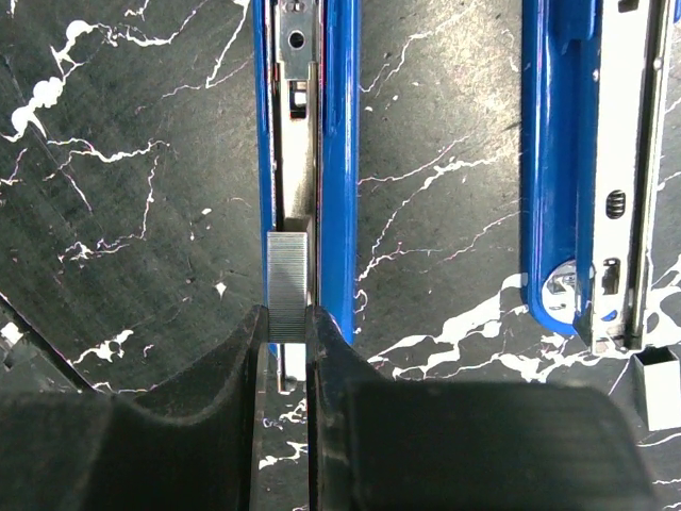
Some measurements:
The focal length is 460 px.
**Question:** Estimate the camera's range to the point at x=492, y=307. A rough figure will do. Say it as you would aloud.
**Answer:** Seven inches

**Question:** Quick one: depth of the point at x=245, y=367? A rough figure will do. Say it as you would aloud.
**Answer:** Four inches

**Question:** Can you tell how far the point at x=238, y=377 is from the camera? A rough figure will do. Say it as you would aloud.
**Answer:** Three inches

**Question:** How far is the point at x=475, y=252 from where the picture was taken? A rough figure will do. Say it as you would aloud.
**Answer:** Seven inches

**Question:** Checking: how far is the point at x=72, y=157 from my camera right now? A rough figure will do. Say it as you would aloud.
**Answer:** Seven inches

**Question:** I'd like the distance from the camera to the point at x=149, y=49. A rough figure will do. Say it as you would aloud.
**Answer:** Six inches

